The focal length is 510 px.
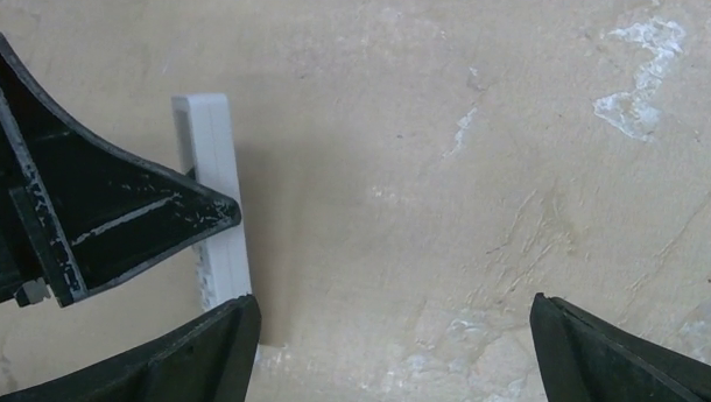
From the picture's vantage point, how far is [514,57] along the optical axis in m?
0.259

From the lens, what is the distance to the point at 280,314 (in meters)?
0.305

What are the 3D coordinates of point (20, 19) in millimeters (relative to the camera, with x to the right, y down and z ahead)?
(-251, -137, 405)

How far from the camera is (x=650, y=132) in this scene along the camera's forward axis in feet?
0.759

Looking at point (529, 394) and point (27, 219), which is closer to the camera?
point (27, 219)

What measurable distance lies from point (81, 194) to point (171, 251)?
1.75 inches

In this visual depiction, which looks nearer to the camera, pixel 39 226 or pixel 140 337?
pixel 39 226

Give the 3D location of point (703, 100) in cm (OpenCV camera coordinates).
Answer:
(16.4, -4.7, 22.3)

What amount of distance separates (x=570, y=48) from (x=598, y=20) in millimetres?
19

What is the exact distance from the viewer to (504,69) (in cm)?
26.1

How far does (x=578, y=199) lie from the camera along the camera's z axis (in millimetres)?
243

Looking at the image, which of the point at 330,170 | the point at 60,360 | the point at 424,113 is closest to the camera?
the point at 424,113

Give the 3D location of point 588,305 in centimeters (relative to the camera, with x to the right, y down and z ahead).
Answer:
(11.5, 5.2, 23.8)

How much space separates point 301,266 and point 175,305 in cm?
9.6

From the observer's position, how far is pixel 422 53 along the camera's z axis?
0.915 feet

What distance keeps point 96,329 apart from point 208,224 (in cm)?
17.5

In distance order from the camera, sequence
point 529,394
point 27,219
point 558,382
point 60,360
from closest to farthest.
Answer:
point 558,382 < point 27,219 < point 529,394 < point 60,360

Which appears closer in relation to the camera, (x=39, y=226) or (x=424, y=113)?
(x=39, y=226)

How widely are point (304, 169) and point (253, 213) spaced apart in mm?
43

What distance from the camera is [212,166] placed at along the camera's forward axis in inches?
10.00

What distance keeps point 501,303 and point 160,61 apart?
10.60 inches

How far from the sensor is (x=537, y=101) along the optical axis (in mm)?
253

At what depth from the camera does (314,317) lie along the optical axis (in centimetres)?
29.6
